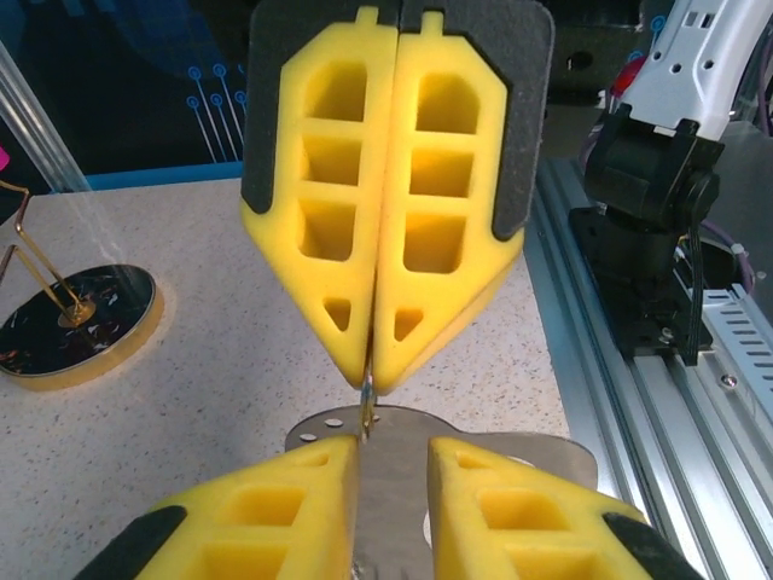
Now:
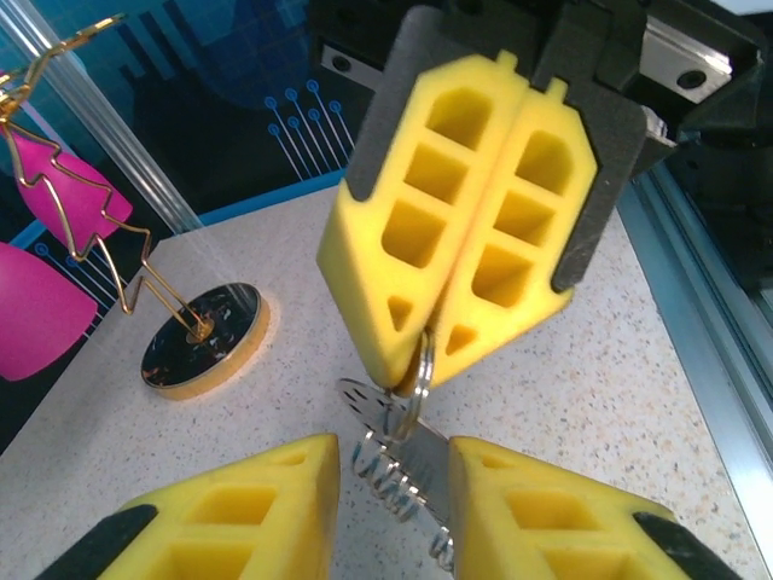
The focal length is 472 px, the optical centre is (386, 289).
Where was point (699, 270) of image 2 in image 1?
[588, 329]
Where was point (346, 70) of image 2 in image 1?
moved
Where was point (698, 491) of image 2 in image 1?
hidden
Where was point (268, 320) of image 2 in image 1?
[161, 313]
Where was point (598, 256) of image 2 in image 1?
[505, 302]
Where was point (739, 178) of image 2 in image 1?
[631, 255]
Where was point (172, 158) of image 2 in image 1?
[63, 106]
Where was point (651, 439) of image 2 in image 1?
hidden
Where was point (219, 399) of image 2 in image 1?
[91, 395]
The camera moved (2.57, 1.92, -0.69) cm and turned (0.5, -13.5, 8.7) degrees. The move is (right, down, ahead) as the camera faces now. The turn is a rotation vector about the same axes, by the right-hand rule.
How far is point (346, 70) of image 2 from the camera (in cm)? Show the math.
Match in image 1: it moved, so can't triangulate
Estimated depth ≈ 13.6 cm
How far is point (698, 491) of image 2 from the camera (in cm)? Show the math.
Match in image 1: hidden, so can't triangulate
Estimated depth ≈ 25.4 cm
